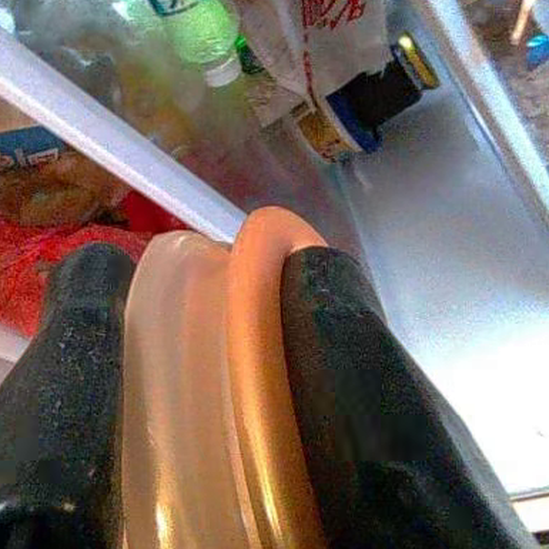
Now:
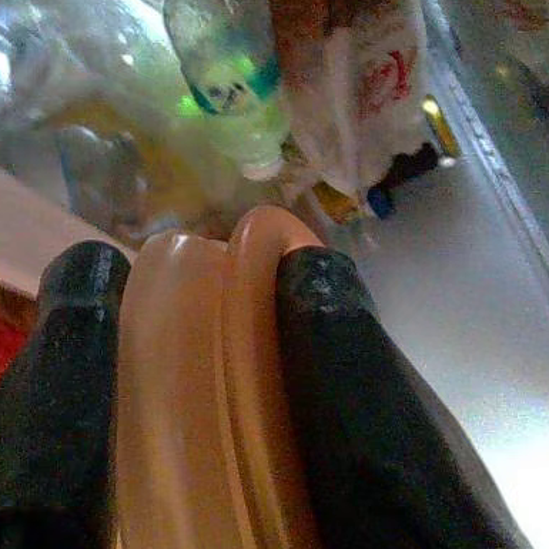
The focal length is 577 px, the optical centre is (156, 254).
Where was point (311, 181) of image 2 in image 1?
[286, 106]
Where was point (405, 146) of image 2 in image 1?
[369, 65]
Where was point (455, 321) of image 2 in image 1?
[439, 239]
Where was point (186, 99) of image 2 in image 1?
[146, 9]
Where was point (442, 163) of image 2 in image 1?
[423, 96]
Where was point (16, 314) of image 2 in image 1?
[15, 211]
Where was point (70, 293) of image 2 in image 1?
on the gripper
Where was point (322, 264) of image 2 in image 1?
on the gripper
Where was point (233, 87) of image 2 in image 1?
out of view
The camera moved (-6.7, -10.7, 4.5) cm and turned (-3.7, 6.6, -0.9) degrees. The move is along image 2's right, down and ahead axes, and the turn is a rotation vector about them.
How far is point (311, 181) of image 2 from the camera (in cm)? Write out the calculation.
Same point in image 1: (286, 106)
Lens distortion: small
Without the rotation = (286, 106) rotated by (3.7, -6.6, 0.9) degrees = (222, 70)
Parallax in y = 70 - 181 = -111 px
Pixels from centre = 70 - 254 = -184 px
Depth = (focal length · move down - pixels from centre · move ahead) / parallax = (577 · (-10.7) - (-184) · 4.5) / (-111) = (-6173.9 - (-828)) / (-111) = -5345.9 / (-111) = 48.2 cm
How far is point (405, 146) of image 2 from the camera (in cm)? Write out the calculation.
Same point in image 1: (369, 65)
Lens distortion: small
Without the rotation = (369, 65) rotated by (3.7, -6.6, 0.9) degrees = (303, 33)
Parallax in y = 33 - 146 = -113 px
Pixels from centre = 33 - 254 = -221 px
Depth = (focal length · move down - pixels from centre · move ahead) / parallax = (577 · (-10.7) - (-221) · 4.5) / (-113) = (-6173.9 - (-994.5)) / (-113) = -5179.4 / (-113) = 45.8 cm
